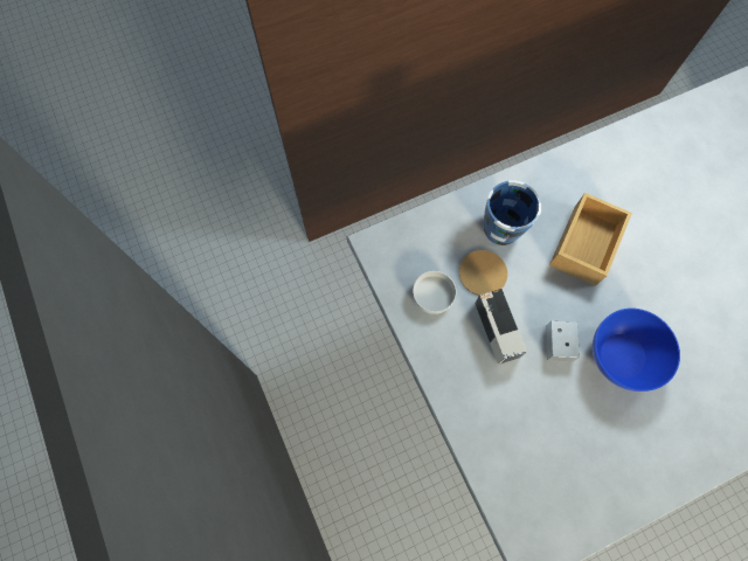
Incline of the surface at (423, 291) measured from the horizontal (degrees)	0
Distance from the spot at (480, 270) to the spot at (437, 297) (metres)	0.094
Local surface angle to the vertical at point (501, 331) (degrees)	89
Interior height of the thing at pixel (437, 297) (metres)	0.019
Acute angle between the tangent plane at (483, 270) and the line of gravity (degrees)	90
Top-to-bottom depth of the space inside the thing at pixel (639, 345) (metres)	0.056
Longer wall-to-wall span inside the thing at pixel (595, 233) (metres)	0.119
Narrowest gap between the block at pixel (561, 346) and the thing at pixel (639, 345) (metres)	0.020
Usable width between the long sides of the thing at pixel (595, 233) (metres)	0.075
